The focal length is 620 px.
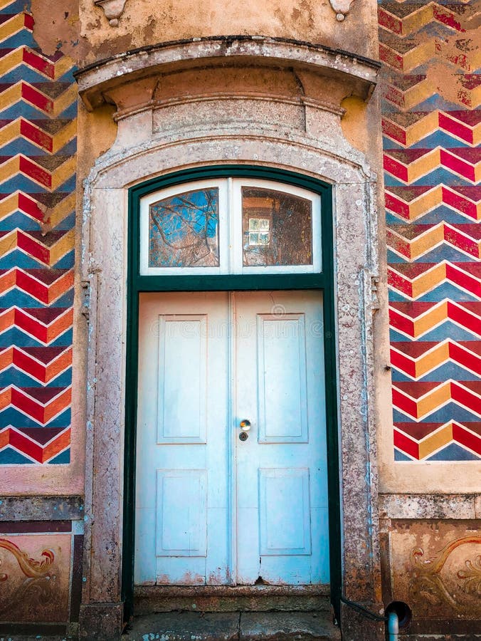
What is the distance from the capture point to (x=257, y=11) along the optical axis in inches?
198

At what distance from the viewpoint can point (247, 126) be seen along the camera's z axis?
491 centimetres

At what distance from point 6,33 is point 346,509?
15.3ft

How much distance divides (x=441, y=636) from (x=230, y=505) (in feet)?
5.79

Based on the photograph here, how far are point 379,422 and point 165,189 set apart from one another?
248cm

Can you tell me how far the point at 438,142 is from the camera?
195 inches

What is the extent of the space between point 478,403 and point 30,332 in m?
3.48

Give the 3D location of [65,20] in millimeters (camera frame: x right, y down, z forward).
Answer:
(-1446, -2483, 5160)

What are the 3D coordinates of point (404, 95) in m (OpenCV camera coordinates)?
(1.32, -1.81, 5.01)

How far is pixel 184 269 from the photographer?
4941 mm

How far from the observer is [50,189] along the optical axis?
5.00 meters

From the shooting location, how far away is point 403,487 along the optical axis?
462 centimetres

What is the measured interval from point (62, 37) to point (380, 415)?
3.98 meters

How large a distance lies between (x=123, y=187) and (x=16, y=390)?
1.79 m

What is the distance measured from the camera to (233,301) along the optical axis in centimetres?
504

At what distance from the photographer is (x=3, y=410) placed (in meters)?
4.80

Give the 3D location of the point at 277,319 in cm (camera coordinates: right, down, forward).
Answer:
(30, -1, 504)

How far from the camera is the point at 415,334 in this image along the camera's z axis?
477 cm
